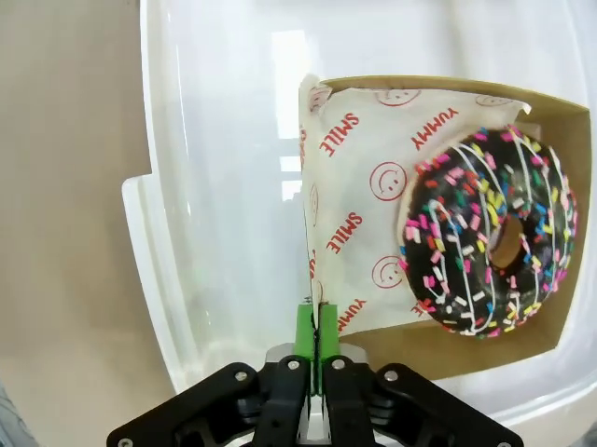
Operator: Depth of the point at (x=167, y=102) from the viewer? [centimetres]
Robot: The depth is 14.0 centimetres.
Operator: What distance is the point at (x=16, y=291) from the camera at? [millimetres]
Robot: 184 millimetres from the camera.
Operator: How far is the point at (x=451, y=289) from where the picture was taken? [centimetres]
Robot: The point at (x=451, y=289) sits about 12.9 centimetres away.
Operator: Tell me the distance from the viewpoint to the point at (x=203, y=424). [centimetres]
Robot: Depth: 8.5 centimetres.
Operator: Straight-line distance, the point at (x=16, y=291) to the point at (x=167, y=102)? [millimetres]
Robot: It comes to 186 millimetres.
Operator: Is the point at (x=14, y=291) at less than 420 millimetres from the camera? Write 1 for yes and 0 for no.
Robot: 1
